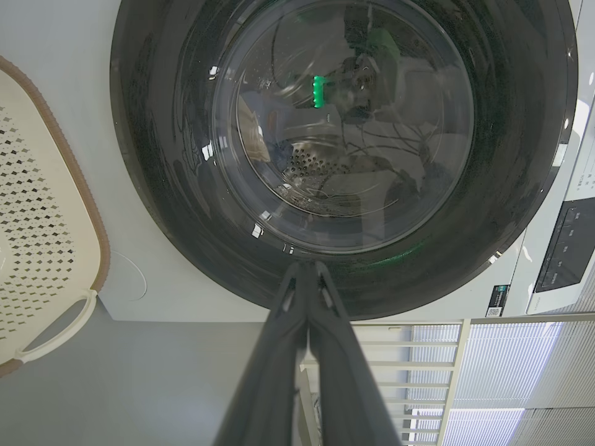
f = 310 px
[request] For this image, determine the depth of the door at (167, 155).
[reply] Around 13.3 in.
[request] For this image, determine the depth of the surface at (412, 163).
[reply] Around 13.7 in.
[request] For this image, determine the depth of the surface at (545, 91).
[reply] Around 9.6 in.
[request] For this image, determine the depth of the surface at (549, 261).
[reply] Around 14.8 in.
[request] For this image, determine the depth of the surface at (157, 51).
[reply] Around 11.3 in.
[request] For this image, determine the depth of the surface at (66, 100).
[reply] Around 13.9 in.
